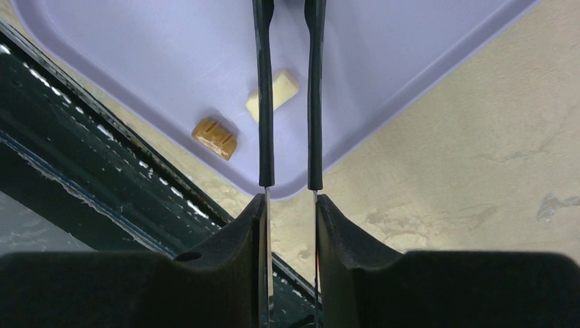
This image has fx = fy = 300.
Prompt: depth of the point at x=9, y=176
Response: 23.3 centimetres

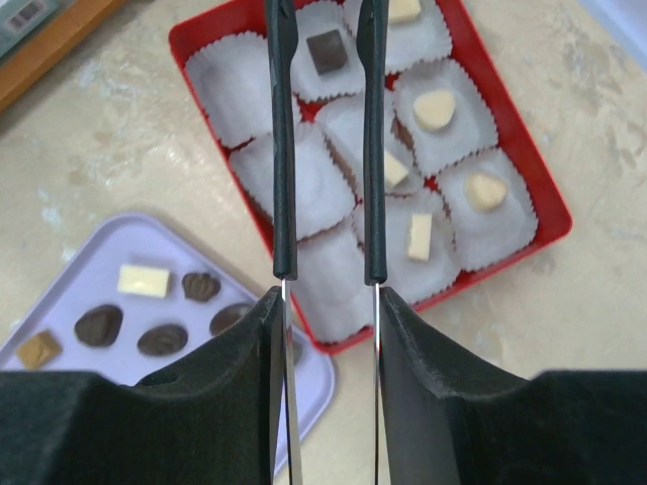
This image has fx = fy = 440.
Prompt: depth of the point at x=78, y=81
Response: 35.7 centimetres

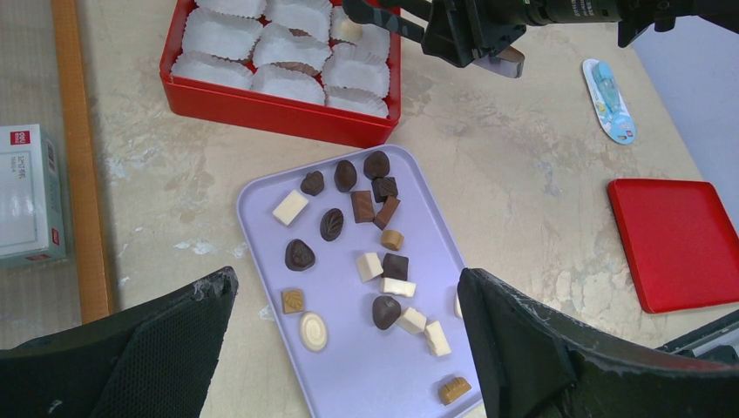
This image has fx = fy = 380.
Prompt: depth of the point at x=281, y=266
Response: 38.3 centimetres

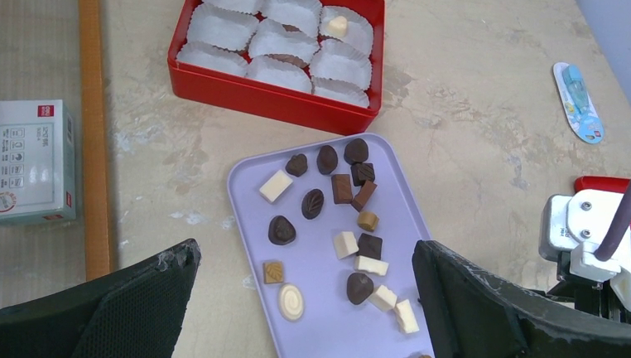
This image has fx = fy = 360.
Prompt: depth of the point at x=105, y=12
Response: 45.5 centimetres

